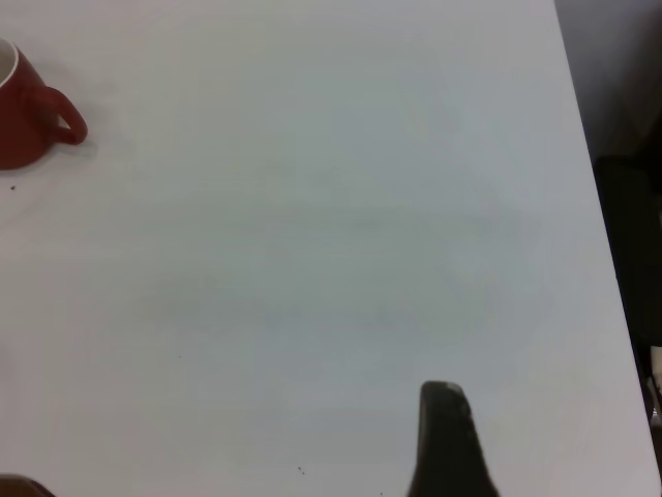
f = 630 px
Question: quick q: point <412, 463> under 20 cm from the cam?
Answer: nope

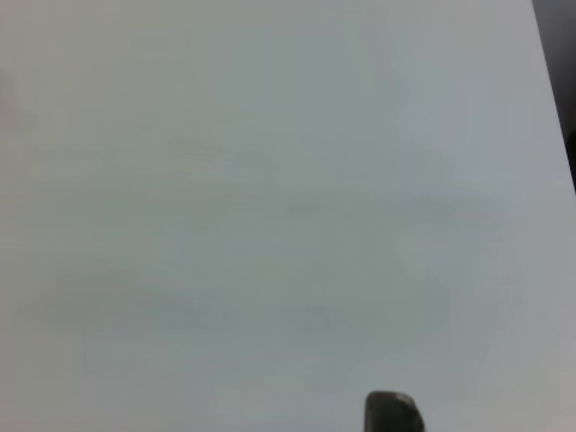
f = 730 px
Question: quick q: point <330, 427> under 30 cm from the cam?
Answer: nope

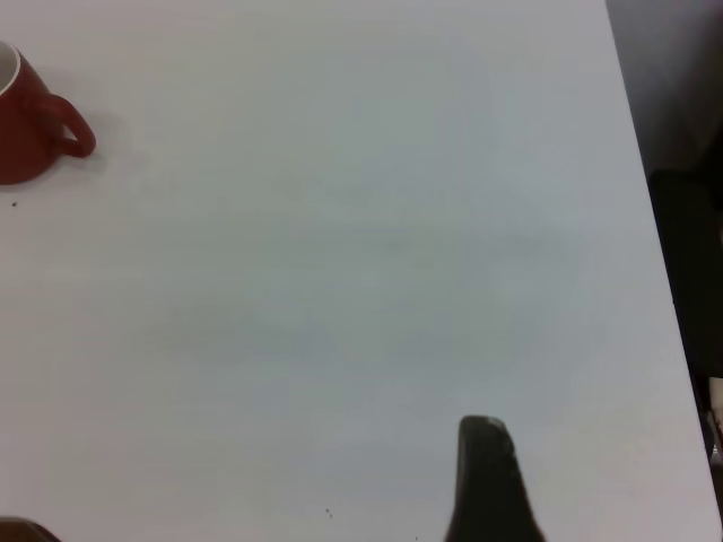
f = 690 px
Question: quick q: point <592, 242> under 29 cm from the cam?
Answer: nope

